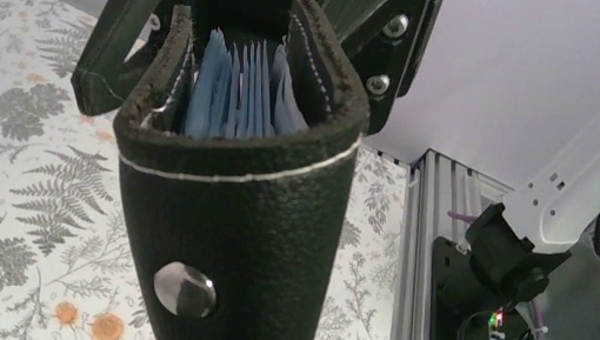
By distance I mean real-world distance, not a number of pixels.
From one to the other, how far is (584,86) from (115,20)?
31.37 inches

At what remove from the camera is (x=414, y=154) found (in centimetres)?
90.2

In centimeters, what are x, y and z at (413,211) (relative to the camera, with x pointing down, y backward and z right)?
(6.0, -75.8, 15.9)

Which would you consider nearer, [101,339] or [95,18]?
[101,339]

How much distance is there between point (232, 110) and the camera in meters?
0.067

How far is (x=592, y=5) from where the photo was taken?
0.727m

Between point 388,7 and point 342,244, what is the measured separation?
0.520m

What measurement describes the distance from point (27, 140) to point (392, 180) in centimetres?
51.1

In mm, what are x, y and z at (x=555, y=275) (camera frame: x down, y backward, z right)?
(152, -775, 361)

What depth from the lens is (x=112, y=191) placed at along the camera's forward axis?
0.547m

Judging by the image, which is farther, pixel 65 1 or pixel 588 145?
pixel 65 1

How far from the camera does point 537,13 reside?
2.441 feet

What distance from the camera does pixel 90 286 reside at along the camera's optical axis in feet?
1.490

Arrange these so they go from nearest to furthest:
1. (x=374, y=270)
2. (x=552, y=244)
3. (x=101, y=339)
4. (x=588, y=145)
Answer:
1. (x=101, y=339)
2. (x=588, y=145)
3. (x=552, y=244)
4. (x=374, y=270)

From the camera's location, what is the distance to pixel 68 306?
1.415 ft

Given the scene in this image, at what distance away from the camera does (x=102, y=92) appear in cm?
14.1

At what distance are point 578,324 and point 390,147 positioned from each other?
1.223 ft

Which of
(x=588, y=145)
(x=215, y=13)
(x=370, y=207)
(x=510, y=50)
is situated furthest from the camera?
(x=510, y=50)

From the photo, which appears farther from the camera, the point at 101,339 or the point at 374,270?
the point at 374,270

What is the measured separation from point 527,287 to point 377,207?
0.740ft

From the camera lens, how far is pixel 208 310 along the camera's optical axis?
0.166 ft

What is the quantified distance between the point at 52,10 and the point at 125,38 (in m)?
0.721

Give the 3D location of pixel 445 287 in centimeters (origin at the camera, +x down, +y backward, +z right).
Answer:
(14.2, -63.7, 17.2)
